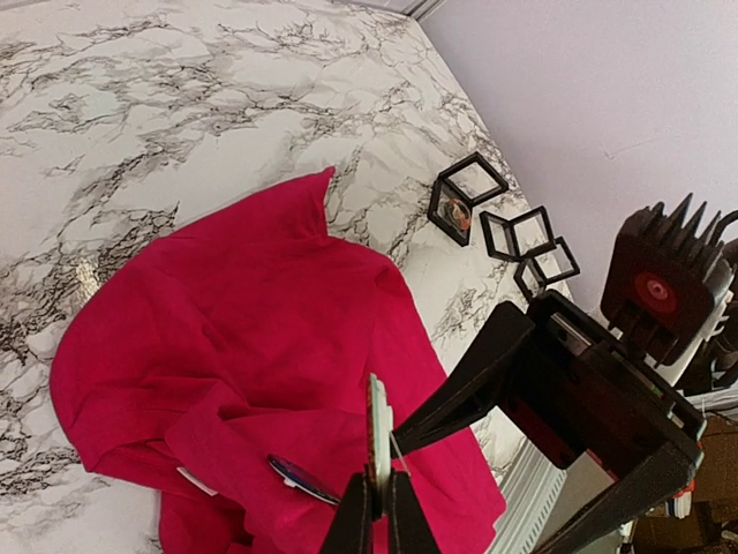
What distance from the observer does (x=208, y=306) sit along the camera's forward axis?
256mm

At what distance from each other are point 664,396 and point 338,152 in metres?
0.373

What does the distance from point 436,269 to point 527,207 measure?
0.341m

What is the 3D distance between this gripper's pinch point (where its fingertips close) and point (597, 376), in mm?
101

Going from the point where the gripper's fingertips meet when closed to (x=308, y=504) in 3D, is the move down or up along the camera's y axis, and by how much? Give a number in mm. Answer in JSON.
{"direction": "down", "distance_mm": 46}

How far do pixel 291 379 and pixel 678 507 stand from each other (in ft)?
2.932

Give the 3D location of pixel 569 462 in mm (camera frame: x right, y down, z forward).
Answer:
(93, 86, 159)

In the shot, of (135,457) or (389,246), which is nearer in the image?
(135,457)

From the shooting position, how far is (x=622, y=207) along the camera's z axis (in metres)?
0.610

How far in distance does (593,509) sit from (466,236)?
1.368ft

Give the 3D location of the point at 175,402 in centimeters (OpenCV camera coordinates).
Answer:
(-12.9, 7.5, 22.0)

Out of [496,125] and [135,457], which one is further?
[496,125]

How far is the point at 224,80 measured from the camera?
0.335 meters

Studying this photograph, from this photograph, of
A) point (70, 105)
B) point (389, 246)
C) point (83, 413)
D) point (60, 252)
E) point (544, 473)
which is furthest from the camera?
point (544, 473)

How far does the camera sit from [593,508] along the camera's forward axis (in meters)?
0.106

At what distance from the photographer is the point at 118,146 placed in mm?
251

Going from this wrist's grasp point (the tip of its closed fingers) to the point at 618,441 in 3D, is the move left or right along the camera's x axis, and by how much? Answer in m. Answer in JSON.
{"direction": "right", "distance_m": 0.100}

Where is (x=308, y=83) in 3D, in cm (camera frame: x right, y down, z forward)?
(-7.9, -23.4, 40.9)

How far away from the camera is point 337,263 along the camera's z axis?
0.342 meters

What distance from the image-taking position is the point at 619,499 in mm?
105

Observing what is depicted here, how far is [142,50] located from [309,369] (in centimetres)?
33.8

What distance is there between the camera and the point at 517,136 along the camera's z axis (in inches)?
27.13

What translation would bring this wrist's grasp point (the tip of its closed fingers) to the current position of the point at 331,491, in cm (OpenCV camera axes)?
(-2.4, 5.0, 8.4)

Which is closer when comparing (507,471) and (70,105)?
(70,105)

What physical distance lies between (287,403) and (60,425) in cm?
16.2

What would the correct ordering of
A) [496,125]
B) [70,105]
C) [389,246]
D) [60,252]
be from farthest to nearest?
[496,125]
[389,246]
[70,105]
[60,252]

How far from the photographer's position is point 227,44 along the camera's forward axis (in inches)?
13.73
